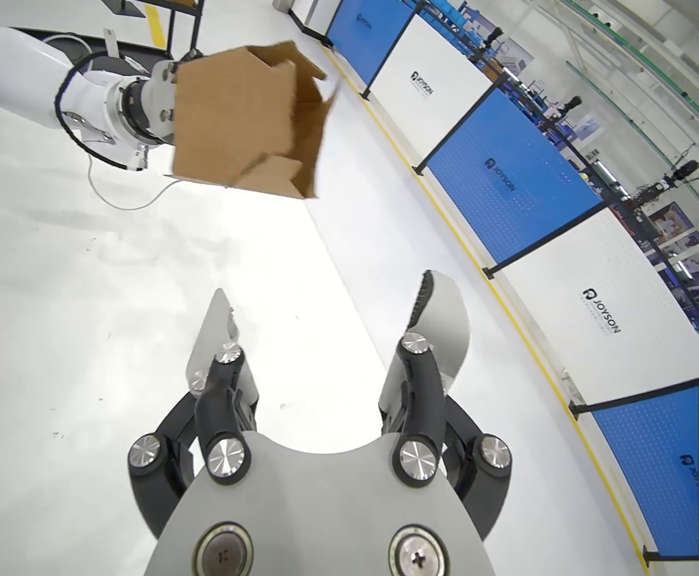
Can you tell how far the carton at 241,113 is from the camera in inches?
6.7 inches.
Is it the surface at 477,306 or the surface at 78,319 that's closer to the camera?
The surface at 78,319.
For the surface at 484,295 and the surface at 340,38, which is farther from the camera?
The surface at 340,38.
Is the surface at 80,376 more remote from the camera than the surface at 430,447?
Yes.
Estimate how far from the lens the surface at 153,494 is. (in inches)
2.5 inches.
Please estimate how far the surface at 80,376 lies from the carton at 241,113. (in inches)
14.3 inches.
